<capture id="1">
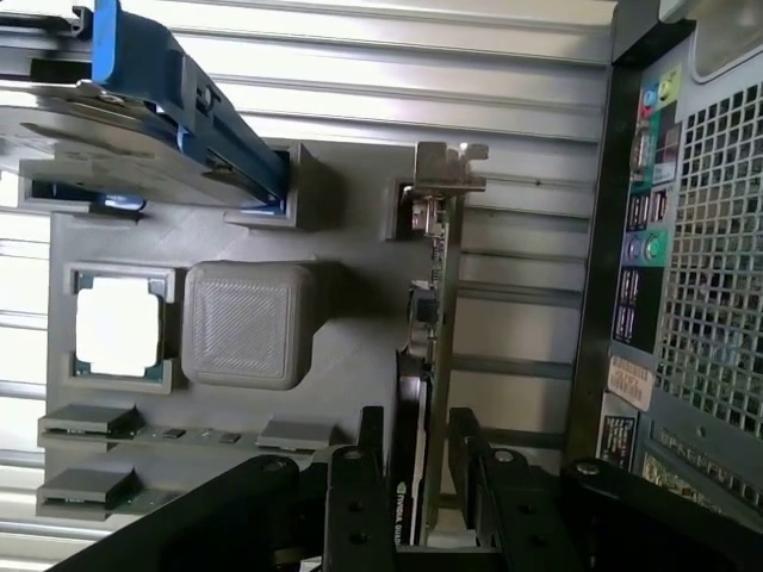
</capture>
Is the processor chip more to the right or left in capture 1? left
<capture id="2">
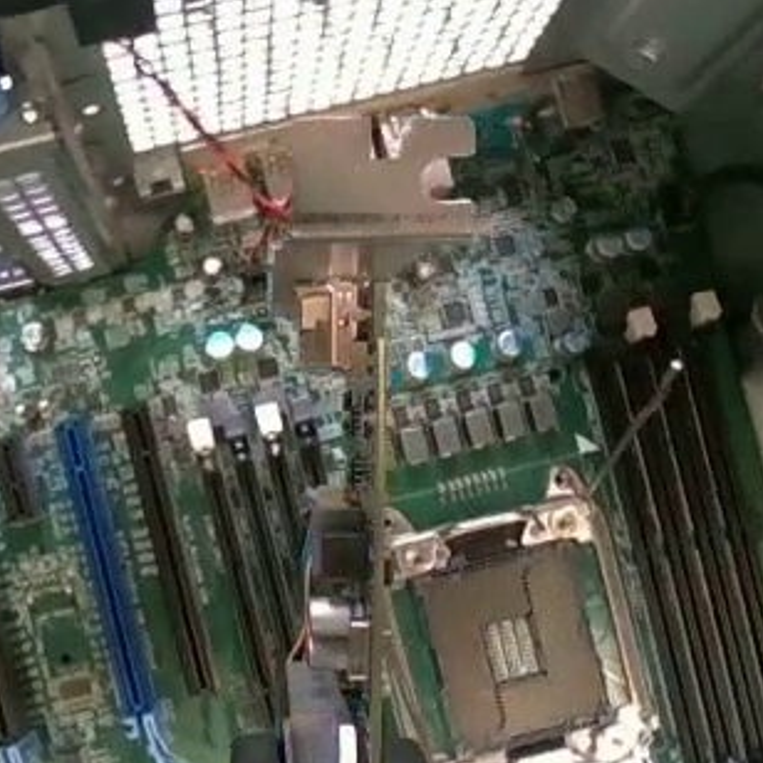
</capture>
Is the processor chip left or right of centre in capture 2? right
